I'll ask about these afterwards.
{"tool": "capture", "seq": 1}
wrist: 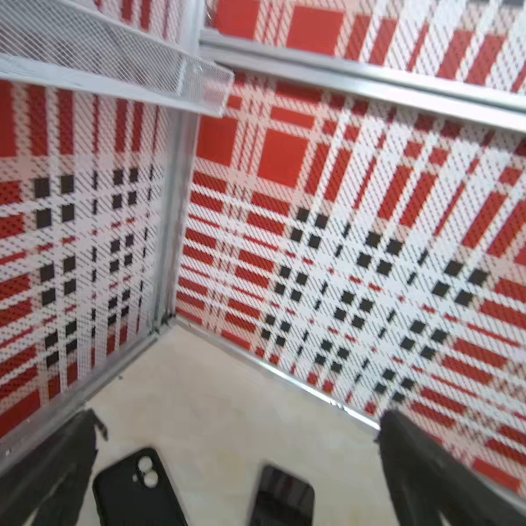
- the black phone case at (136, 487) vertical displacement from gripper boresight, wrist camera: down by 28.2 cm
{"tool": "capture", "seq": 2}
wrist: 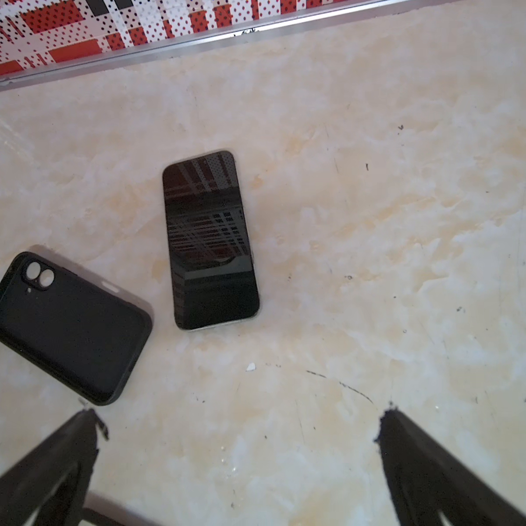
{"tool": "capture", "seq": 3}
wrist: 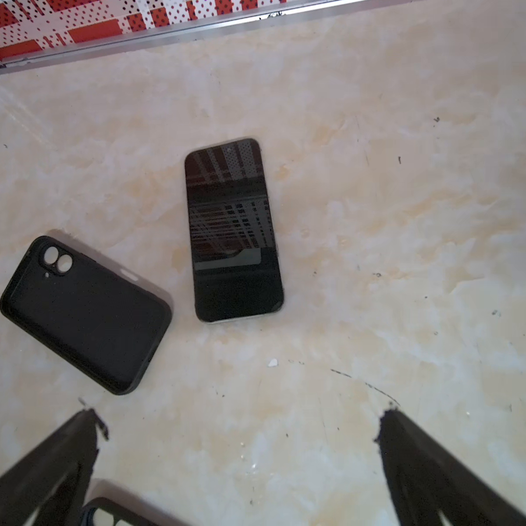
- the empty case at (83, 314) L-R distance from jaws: left by 12.8 cm
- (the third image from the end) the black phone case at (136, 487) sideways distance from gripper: left by 11.4 cm
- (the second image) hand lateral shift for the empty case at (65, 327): left by 14.6 cm
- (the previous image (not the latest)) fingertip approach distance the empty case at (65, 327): 14.4 cm
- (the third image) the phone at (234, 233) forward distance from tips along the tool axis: 16.4 cm
